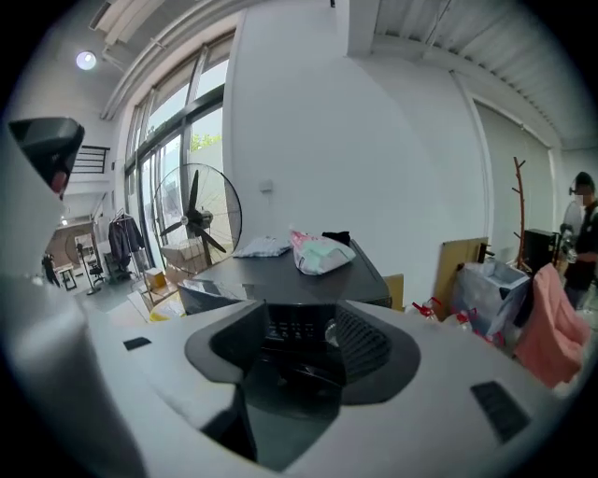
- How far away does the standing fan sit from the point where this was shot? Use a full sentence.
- From where the picture was taken, the standing fan is about 1.03 m away.
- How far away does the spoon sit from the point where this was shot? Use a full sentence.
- I can't spot any spoon.
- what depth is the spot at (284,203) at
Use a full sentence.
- The distance from the camera to the spot at (284,203) is 1.28 m.
